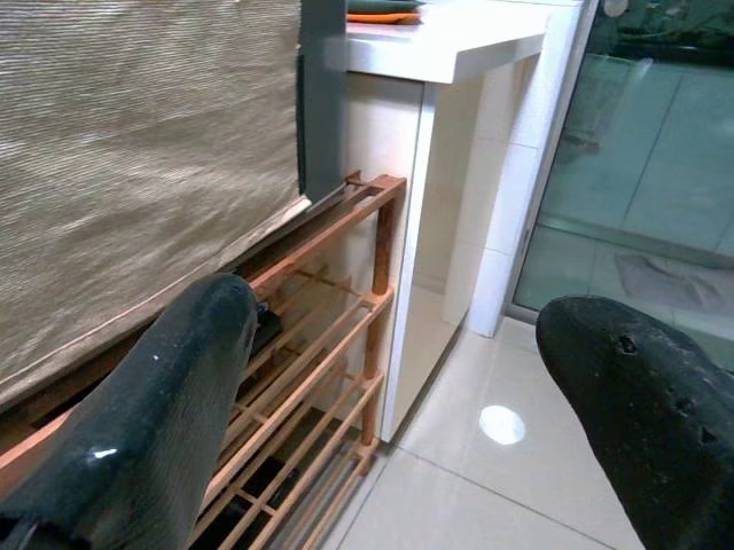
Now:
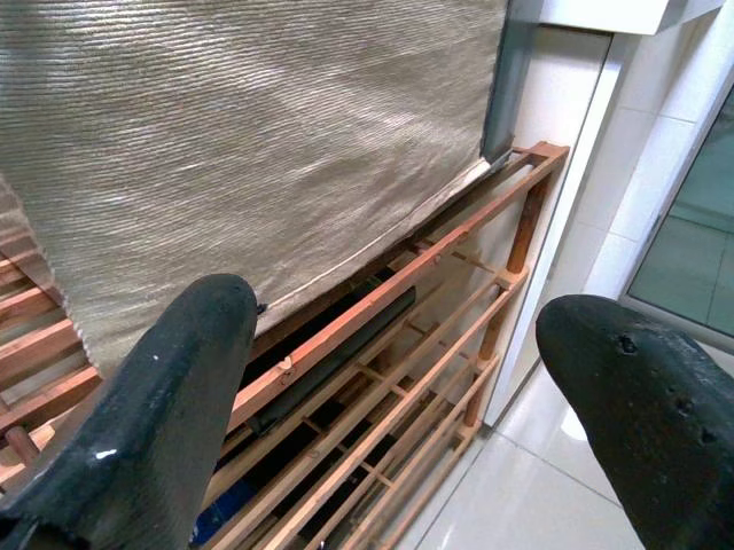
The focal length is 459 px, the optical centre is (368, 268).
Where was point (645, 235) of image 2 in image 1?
[514, 249]
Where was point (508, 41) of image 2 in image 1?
[307, 95]
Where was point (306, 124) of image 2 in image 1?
[63, 186]
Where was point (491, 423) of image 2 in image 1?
[388, 439]
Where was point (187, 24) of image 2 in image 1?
out of view
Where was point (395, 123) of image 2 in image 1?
[177, 176]
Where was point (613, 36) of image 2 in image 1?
[424, 84]
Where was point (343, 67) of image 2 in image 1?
[99, 134]
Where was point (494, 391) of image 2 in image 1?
[385, 408]
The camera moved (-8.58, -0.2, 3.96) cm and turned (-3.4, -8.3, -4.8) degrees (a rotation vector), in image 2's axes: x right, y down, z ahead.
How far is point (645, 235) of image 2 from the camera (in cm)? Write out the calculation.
Match in image 1: (514, 249)
Lens distortion: small
Corrected for the turn = (514, 249) rotated by (3.4, 8.3, 4.8) degrees = (594, 236)
Parallax in x = 594 - 645 = -51 px
Pixels from centre = 594 - 368 = 226 px
Depth = (focal length · move right - pixels from centre · move ahead) / parallax = (459 · (-8.58) - 226 · 3.96) / (-51) = (-3938.22 - 894.96) / (-51) = -4833.18 / (-51) = 94.8 cm
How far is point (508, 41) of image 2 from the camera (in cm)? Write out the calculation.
Match in image 1: (307, 95)
Lens distortion: small
Corrected for the turn = (307, 95) rotated by (3.4, 8.3, 4.8) degrees = (389, 63)
Parallax in x = 389 - 508 = -119 px
Pixels from centre = 389 - 368 = 21 px
Depth = (focal length · move right - pixels from centre · move ahead) / parallax = (459 · (-8.58) - 21 · 3.96) / (-119) = (-3938.22 - 83.16) / (-119) = -4021.38 / (-119) = 33.8 cm
